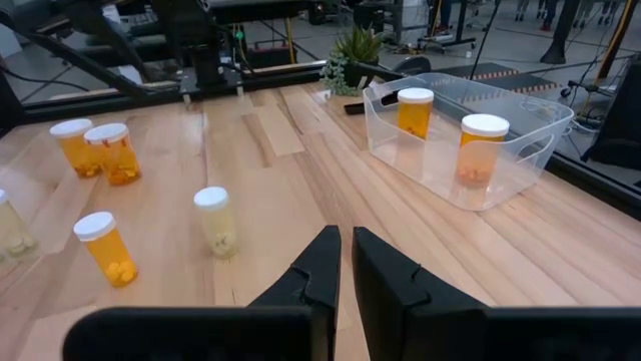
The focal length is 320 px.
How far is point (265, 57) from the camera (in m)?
2.369
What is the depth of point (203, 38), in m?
0.612
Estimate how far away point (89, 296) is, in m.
0.267
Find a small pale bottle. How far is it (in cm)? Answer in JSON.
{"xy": [212, 197], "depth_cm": 27.2}
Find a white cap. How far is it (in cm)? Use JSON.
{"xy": [96, 225], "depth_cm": 24.6}
